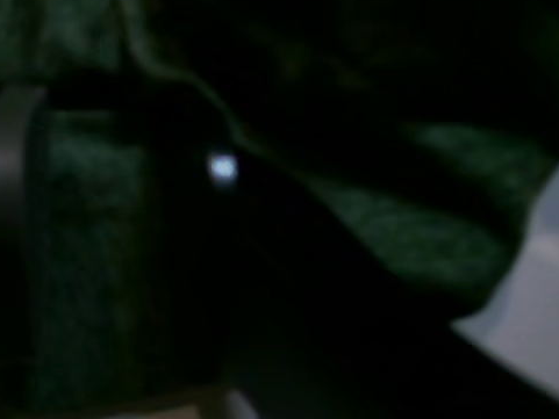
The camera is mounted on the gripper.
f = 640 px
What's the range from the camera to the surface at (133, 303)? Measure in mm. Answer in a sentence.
Its depth is about 103 mm.
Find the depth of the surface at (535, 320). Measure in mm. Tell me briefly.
Maybe 111 mm.
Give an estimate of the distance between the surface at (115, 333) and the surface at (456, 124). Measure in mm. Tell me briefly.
Around 62 mm, point to point.
